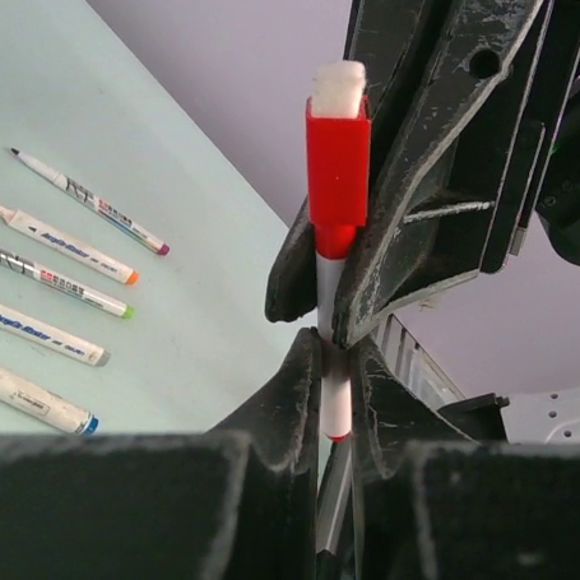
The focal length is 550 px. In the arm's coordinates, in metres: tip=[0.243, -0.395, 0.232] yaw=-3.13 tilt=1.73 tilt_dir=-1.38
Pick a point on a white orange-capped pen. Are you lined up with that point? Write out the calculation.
White orange-capped pen: pixel (22, 222)
Going straight down, the gripper lands at: (337, 340)
Error right in the picture ≈ -0.081 m
Error up in the picture ≈ 0.201 m
Picture right, in the arm's axes = (cos(yaw), sin(yaw)) = (cos(-3.13), sin(-3.13)) = (-1.000, -0.012)
Picture up, in the arm's axes = (-sin(yaw), cos(yaw)) = (0.012, -1.000)
Move = error right × picture right + error up × picture up = -0.081 × (-1.000, -0.012) + 0.201 × (0.012, -1.000) = (0.083, -0.200) m
New position = tip + move = (0.243, -0.395) + (0.083, -0.200) = (0.326, -0.595) m
Length of the move = √(0.083² + (-0.200)²) = 0.217 m
Lined up (within 0.02 m)? 0.217 ≥ 0.02, so no
